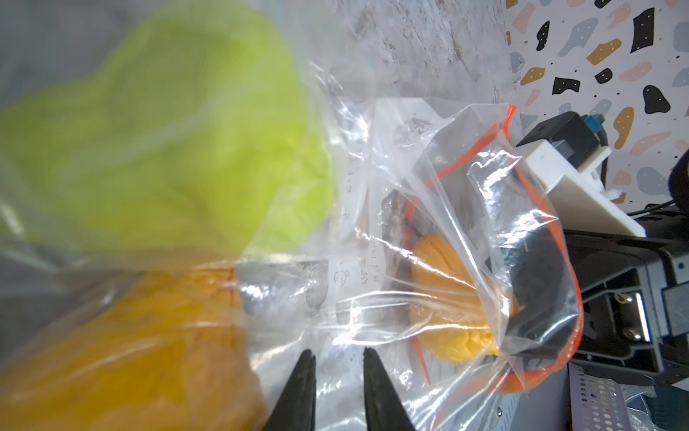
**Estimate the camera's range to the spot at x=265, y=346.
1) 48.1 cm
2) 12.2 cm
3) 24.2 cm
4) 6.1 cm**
2

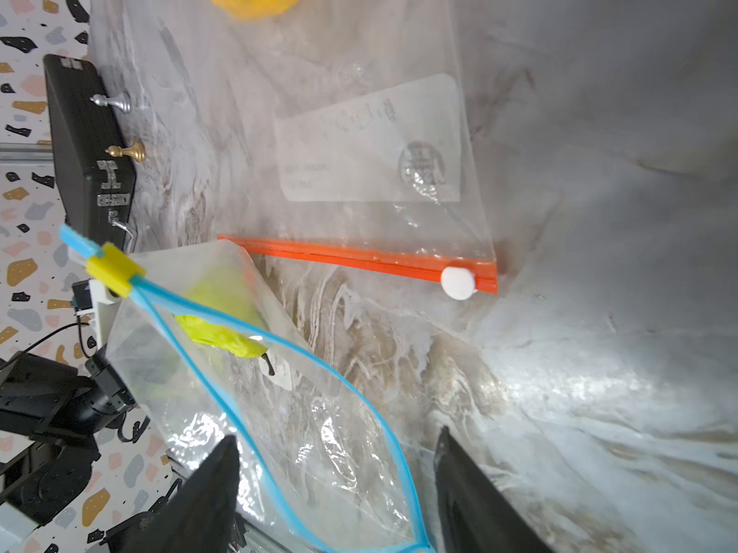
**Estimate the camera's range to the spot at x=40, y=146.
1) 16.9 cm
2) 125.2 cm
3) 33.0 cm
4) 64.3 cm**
4

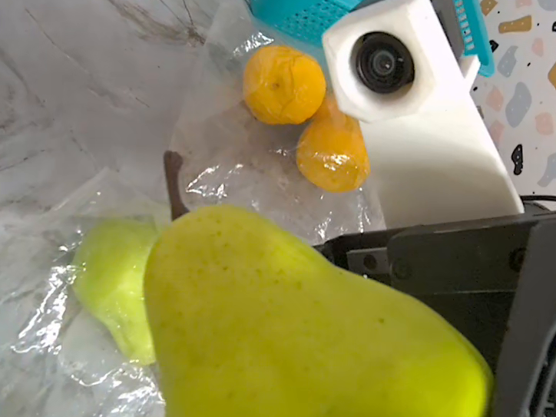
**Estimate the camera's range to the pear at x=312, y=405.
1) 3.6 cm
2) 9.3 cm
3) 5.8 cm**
2

